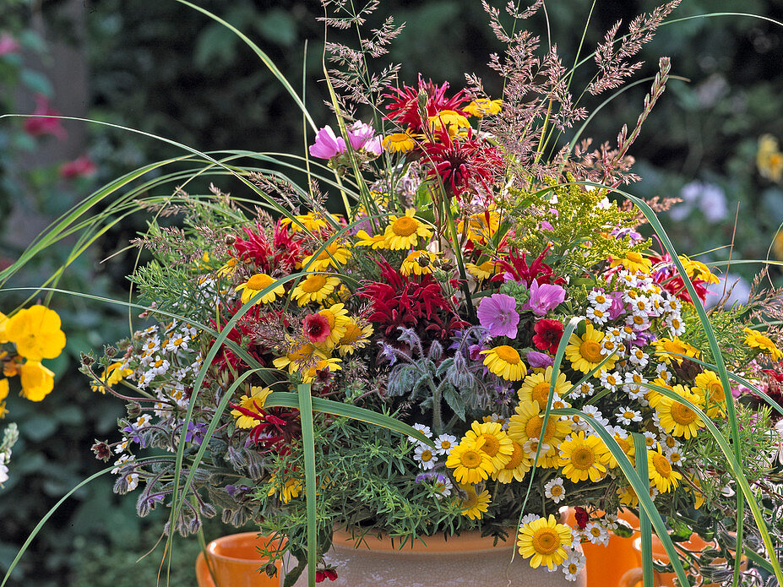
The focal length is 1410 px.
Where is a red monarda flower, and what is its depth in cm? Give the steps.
Location: (410, 304)
Opposite edges: (362, 286), (465, 325)
Apparent size = √((465 - 362)² + (325 - 286)²) = 110 px
True size ≈ 7.3 cm
Distance from the camera = focal length · true size / apparent size = 1410 · 7.3 / 110 = 93.6 cm
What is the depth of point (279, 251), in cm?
99.1
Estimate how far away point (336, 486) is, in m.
0.92
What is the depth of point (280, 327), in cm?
93.0
